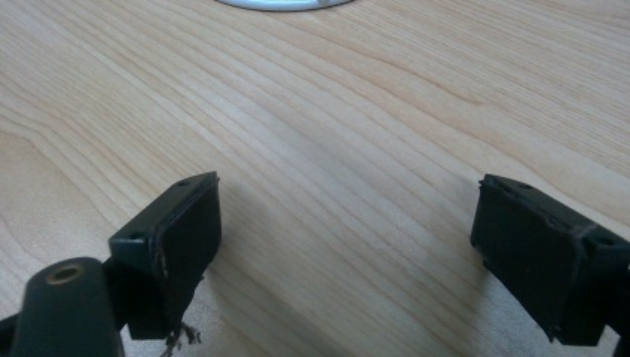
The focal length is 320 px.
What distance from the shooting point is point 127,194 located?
11.2cm

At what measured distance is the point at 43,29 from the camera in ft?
0.497

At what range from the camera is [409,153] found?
0.386 feet

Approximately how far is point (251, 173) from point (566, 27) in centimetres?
15.6

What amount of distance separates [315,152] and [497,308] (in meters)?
0.075

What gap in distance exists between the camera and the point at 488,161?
0.115m

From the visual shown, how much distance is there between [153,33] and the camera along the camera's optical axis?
149 millimetres

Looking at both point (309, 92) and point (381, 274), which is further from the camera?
point (309, 92)

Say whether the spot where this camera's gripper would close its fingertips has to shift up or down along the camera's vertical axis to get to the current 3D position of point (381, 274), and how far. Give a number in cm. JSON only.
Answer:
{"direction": "down", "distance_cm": 2.3}

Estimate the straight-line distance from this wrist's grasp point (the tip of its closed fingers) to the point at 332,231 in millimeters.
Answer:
13

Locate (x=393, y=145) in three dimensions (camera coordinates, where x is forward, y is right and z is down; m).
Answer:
(0.120, 0.029, -0.012)

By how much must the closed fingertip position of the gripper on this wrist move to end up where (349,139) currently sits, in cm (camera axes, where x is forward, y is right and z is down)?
(0.9, 0.4, -2.1)

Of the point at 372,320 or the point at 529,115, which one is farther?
the point at 529,115

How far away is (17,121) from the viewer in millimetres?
127

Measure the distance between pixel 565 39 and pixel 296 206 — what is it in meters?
0.142

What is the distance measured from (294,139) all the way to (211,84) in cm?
4.5

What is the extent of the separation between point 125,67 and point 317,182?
0.100m

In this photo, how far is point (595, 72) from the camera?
13.4cm

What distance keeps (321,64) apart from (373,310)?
0.324 ft

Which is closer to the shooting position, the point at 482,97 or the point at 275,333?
the point at 275,333

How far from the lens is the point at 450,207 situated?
10.8cm

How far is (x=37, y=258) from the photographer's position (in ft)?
0.338

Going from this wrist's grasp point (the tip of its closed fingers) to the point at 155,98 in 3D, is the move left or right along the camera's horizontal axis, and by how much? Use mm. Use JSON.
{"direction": "left", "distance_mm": 74}

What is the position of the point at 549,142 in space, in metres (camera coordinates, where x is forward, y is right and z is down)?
(0.118, 0.087, -0.013)

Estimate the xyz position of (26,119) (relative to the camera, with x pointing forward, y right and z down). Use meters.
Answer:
(0.128, -0.115, -0.023)
